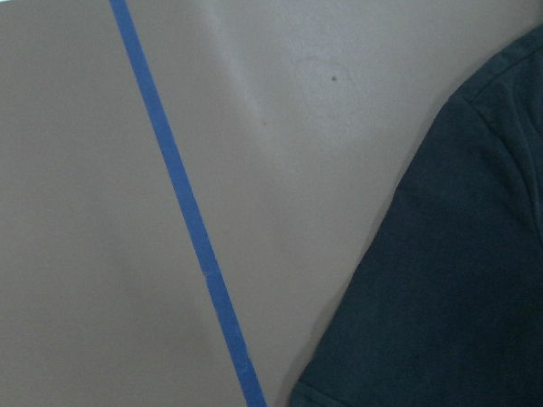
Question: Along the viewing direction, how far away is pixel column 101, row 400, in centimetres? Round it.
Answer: Approx. 22 centimetres.

